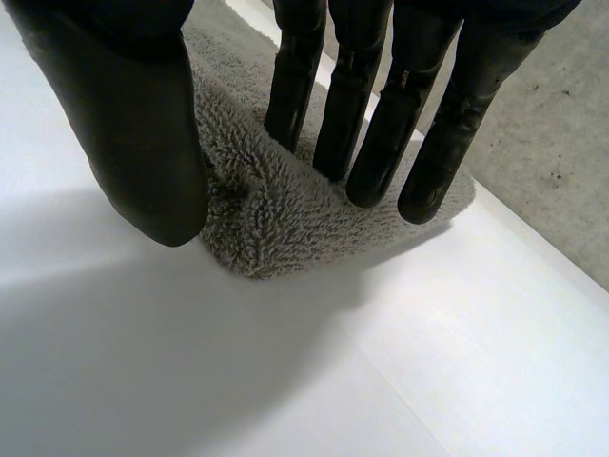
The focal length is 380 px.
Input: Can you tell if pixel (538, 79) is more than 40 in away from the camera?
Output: no
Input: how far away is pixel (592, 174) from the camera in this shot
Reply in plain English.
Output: Pixel (592, 174) sits about 20.3 in away.
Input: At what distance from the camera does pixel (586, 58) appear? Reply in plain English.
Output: It's 19.9 in away.
